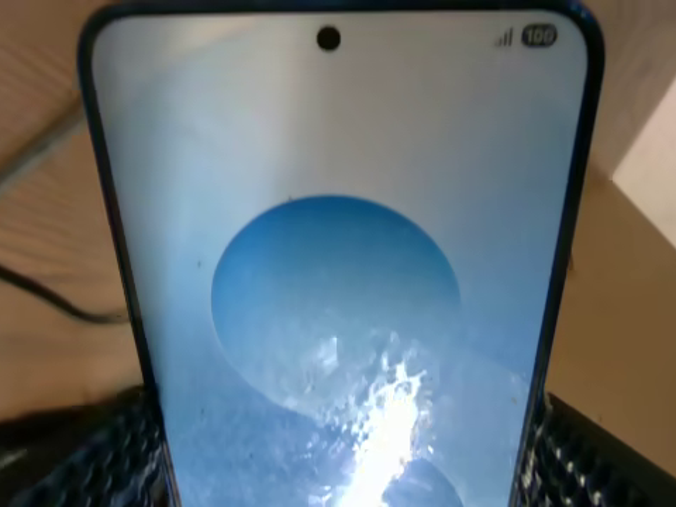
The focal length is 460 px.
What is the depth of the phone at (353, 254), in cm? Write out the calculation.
Actual size ≈ 7.9 cm
Endpoints: (119, 254), (568, 254)
Size in the image = 568 − 119 = 449 px
Depth = focal length × actual size ÷ size in the image = 460 × 7.9 ÷ 449 = 8.1 cm
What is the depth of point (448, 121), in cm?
7.3
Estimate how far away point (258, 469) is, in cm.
9.7
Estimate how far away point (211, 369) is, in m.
0.089
